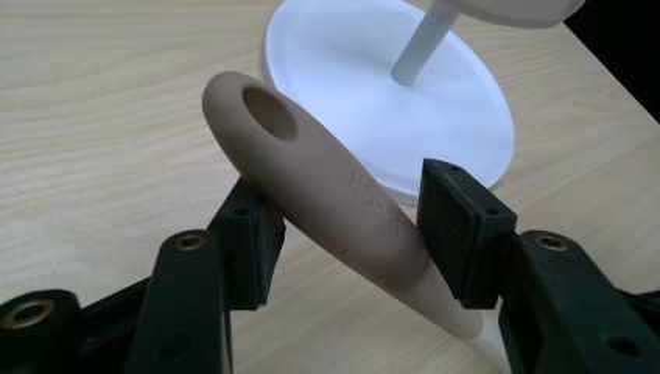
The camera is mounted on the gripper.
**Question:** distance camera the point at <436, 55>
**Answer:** About 29.0 cm.

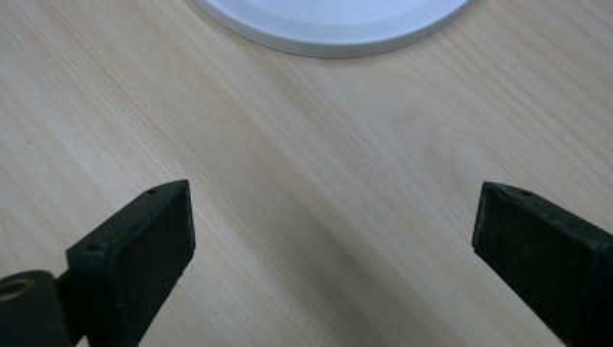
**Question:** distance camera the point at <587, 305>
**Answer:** About 6.0 cm.

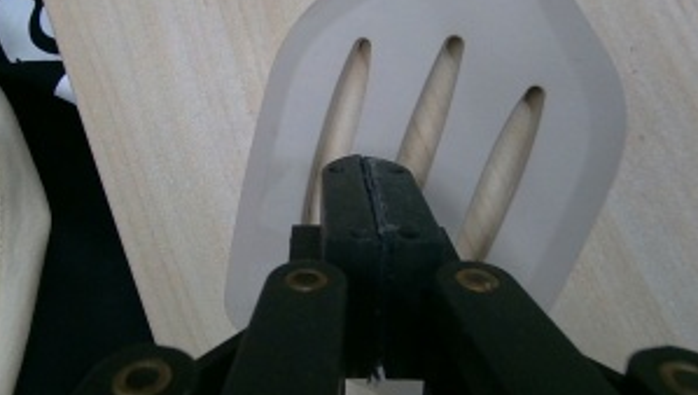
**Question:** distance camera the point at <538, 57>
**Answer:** About 11.0 cm.

